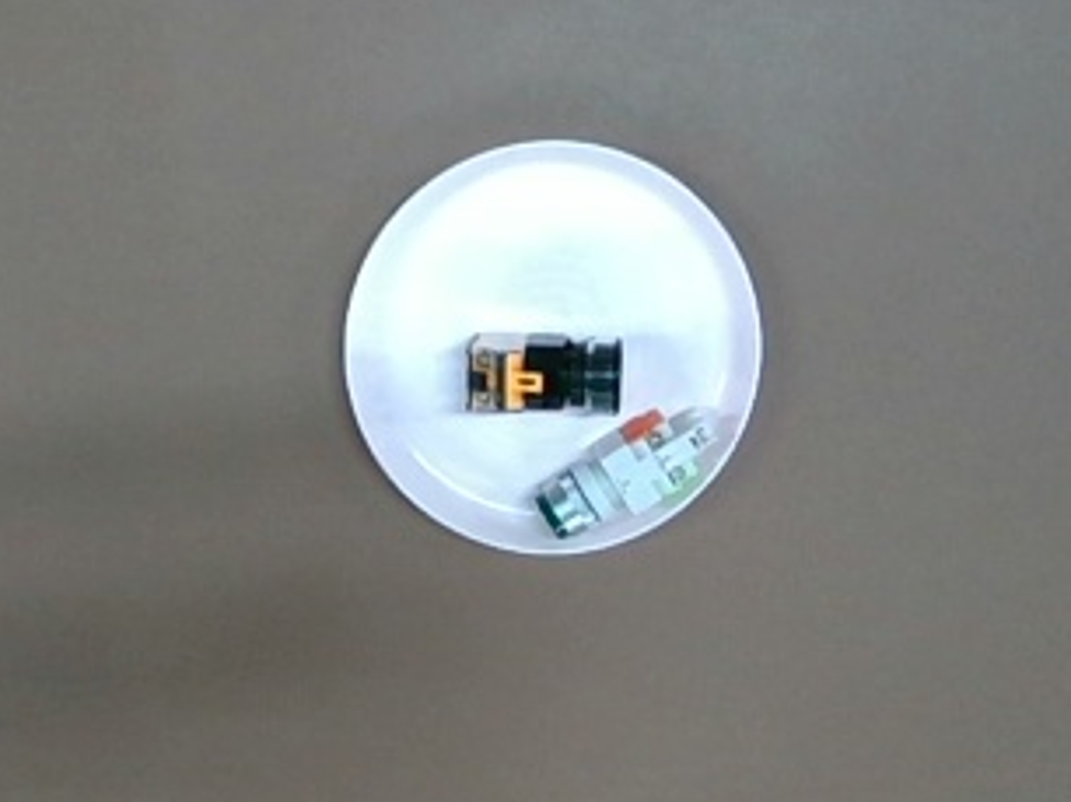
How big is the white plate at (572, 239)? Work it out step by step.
True size ≈ 18.5 cm
Edges: (553, 141), (553, 555)
Size in pixels = 555 − 141 = 414 px
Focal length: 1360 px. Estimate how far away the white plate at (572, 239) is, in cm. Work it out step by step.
Depth = focal length × true size / size in pixels = 1360 × 18.5 / 414 = 60.8 cm
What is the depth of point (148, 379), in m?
0.63
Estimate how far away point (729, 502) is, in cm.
62.6
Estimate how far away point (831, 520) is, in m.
0.63
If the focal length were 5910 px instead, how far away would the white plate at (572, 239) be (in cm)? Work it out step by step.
Depth = focal length × true size / size in pixels = 5910 × 18.5 / 414 = 264.1 cm
